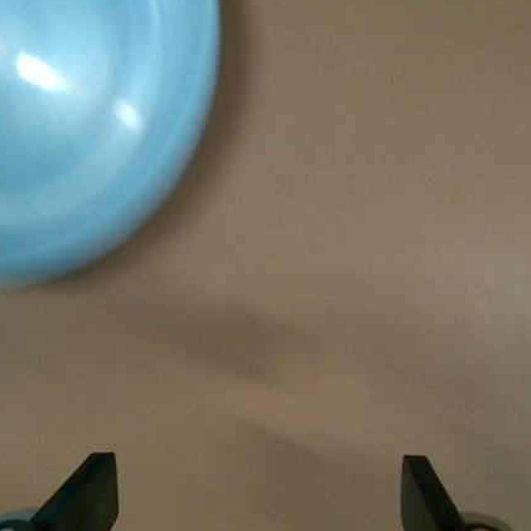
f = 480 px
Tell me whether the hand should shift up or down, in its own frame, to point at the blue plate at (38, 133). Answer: up
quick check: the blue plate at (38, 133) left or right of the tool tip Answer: left
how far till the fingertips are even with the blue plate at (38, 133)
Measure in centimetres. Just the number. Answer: 5.4
